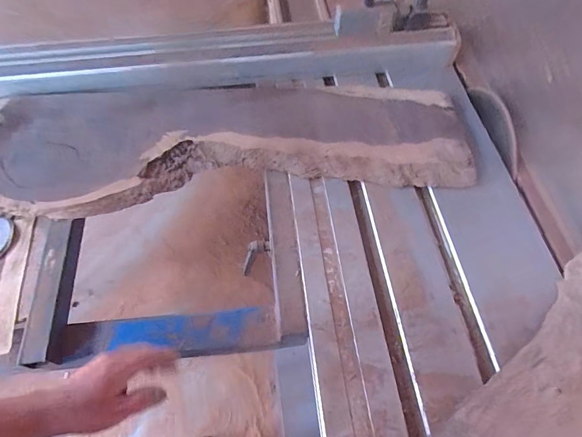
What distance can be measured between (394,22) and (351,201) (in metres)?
0.373

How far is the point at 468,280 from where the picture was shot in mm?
572

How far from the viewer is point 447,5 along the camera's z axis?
2.777 ft

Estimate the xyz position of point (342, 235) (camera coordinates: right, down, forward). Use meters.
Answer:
(0.079, 0.027, 0.581)

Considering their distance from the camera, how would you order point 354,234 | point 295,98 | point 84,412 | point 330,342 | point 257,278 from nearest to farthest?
point 84,412 < point 330,342 < point 354,234 < point 295,98 < point 257,278

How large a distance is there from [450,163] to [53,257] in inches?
25.53

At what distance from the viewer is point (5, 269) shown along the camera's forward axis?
55.8 cm

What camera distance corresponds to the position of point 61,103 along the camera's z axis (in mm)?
693

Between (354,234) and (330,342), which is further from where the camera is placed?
(354,234)

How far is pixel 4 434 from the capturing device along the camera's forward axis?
0.349 metres

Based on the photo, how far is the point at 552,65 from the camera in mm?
769

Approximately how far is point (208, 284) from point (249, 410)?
0.489 m

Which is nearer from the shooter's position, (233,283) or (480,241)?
(480,241)

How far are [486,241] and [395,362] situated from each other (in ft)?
0.811

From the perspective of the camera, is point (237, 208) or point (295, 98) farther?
point (237, 208)

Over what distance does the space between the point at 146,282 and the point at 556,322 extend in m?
1.300

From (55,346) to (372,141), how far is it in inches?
23.07

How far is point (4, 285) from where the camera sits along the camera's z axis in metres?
0.548

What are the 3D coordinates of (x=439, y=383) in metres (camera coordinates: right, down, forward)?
(0.184, 0.207, 0.464)

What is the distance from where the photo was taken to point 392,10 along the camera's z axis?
0.715 m

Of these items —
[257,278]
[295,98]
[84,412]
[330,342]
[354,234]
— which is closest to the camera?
[84,412]

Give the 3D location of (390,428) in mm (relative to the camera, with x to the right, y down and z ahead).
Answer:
(119, 252, 441)

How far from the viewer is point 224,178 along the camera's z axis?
1530mm
